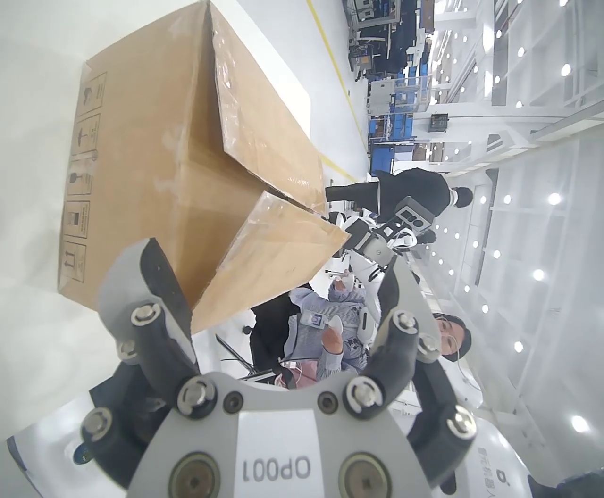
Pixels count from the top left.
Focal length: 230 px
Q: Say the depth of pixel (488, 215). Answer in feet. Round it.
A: ~20 feet
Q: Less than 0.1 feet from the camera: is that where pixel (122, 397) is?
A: No
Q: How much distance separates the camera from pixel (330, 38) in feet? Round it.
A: ~10 feet
